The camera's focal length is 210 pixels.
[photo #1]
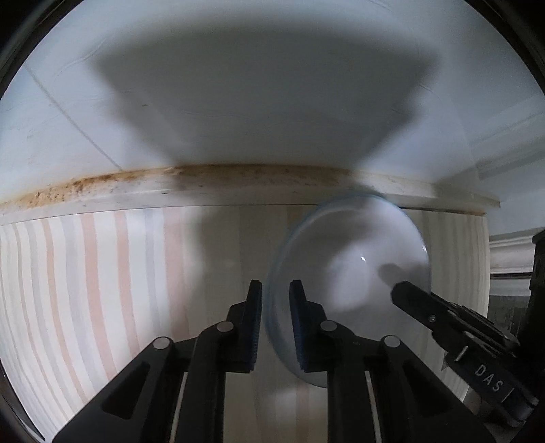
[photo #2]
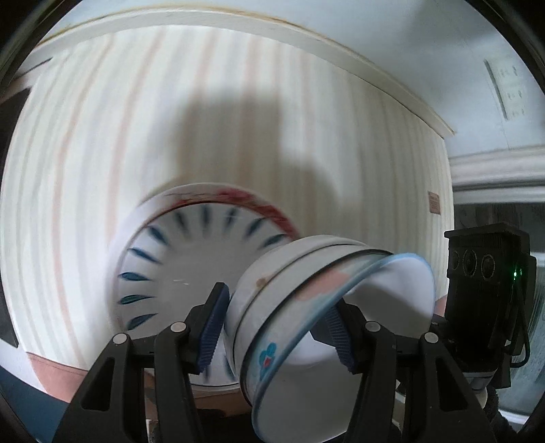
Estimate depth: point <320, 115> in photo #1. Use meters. 0.089 m.
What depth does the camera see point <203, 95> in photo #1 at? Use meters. 0.070 m.
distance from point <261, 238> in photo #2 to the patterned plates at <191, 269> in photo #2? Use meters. 0.074 m.
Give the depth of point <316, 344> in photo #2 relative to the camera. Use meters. 0.139 m.
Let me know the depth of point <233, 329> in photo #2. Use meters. 0.086 m.
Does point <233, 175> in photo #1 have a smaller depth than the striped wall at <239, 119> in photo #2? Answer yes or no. Yes.
